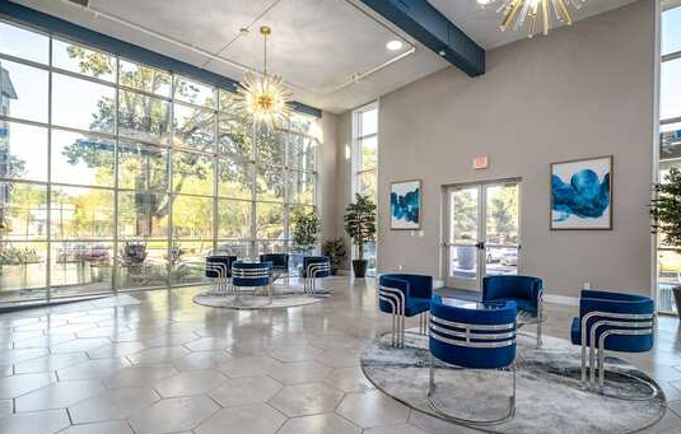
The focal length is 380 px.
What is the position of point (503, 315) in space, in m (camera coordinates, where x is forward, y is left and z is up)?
(2.68, -1.16, -0.69)

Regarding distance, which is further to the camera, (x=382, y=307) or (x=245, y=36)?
(x=245, y=36)

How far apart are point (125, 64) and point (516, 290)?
847 centimetres

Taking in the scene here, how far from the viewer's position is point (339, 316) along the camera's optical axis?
5.92 m

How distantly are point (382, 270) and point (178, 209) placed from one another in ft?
17.1

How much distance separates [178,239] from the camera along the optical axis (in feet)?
29.0

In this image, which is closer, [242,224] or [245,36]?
[245,36]

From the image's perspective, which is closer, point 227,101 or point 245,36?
point 245,36

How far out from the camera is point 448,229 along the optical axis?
8782mm

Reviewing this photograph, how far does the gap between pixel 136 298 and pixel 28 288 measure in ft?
5.49

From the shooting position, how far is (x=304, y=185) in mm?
11349

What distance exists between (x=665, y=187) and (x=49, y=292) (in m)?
10.2

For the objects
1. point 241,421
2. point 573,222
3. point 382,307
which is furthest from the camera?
point 573,222

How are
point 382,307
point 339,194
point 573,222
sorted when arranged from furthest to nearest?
point 339,194, point 573,222, point 382,307

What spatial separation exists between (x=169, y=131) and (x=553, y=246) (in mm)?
8251

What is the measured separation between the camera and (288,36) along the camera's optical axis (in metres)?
7.22

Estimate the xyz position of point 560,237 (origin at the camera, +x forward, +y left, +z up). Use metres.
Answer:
(6.75, -4.02, -0.37)

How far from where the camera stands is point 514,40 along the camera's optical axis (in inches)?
284

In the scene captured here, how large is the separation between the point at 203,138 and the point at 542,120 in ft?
24.3

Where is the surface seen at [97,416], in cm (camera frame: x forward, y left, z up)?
(287, 172, -142)

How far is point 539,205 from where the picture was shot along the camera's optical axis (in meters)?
7.06

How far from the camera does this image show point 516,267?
7.46 metres

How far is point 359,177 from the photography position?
1134cm
